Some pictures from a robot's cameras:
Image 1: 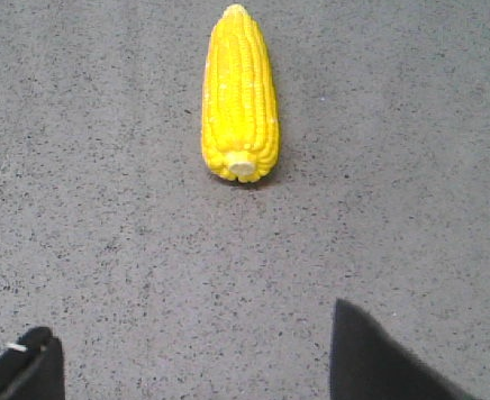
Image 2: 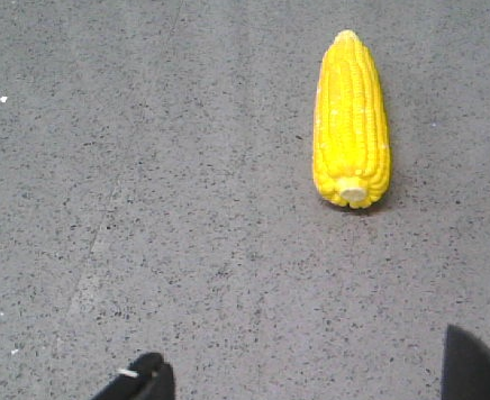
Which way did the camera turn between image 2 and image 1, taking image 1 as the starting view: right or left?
Left.

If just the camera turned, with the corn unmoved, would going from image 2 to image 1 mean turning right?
Yes.

